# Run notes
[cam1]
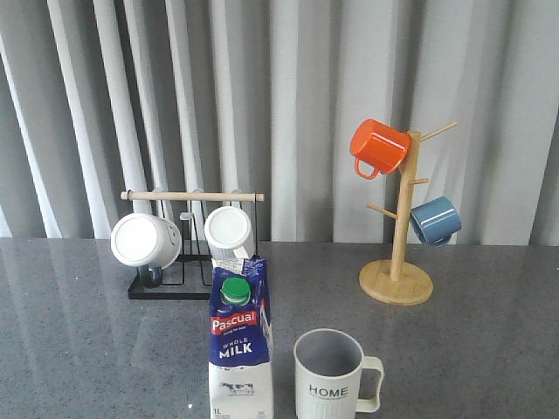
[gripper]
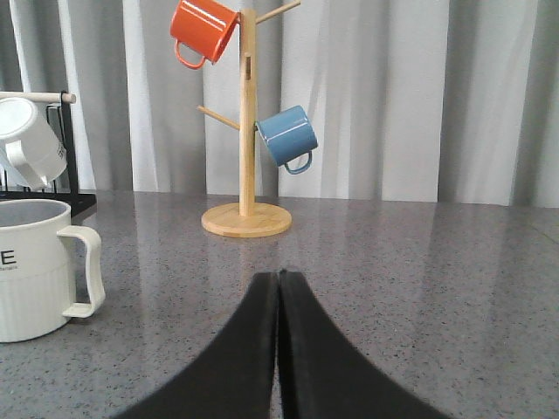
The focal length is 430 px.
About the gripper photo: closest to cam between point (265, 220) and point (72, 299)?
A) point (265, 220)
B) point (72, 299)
B)
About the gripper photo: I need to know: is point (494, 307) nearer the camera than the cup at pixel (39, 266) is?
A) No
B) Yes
A)
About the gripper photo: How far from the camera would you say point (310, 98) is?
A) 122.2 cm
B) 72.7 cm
B)
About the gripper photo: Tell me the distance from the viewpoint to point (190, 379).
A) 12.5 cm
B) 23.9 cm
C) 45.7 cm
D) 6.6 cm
D)
